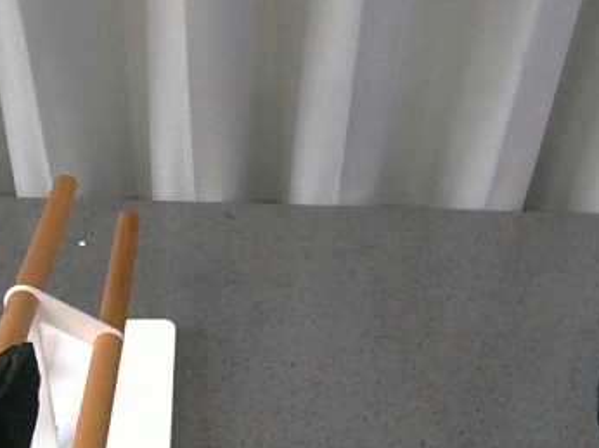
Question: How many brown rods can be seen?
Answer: Two rods

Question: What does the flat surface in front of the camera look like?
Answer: Grey and speckled, like stone

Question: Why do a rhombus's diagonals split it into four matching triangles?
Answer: Its diagonals cross at right angles and cut each other in half, so the four right triangles have equal sides.

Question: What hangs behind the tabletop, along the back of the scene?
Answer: Curtain

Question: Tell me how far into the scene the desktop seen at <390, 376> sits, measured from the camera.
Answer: 19.7 inches.

